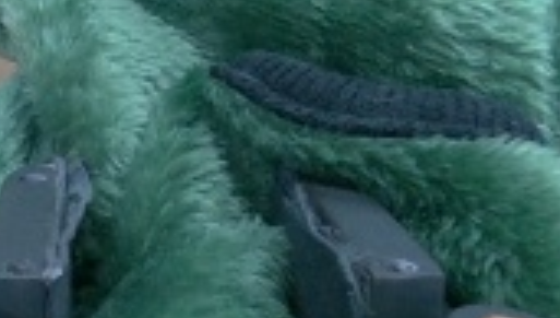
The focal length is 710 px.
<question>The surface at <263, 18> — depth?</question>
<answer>97 mm.</answer>
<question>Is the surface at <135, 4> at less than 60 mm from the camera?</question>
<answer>No.</answer>
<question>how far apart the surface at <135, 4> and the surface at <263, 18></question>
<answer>18 mm.</answer>
